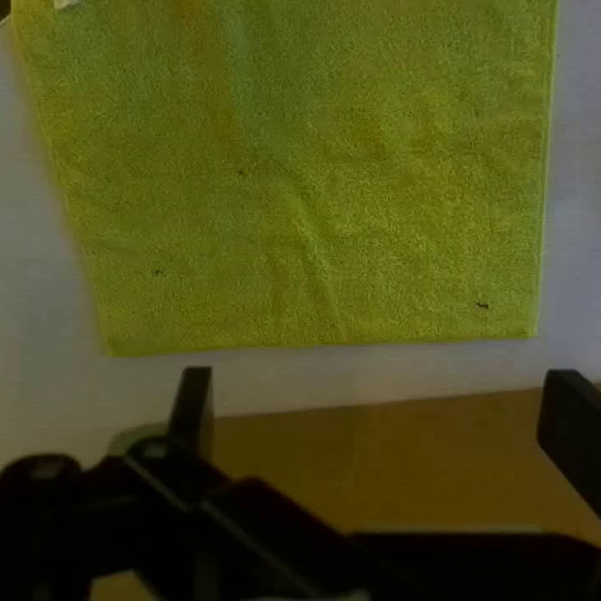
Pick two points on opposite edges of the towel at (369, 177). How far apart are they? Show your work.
True span: about 37.1 cm
Opposite edges: (57, 177), (545, 177)
Span in the image = 545 - 57 = 488 px
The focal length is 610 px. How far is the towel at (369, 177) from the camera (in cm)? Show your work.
Distance from the camera = focal length * true span / span in the image = 610 * 37.1 / 488 = 46.4 cm
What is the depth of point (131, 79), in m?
0.437
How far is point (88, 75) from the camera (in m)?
0.438
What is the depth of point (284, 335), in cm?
53.5
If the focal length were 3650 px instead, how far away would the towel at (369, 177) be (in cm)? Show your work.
Distance from the camera = focal length * true span / span in the image = 3650 * 37.1 / 488 = 277.5 cm
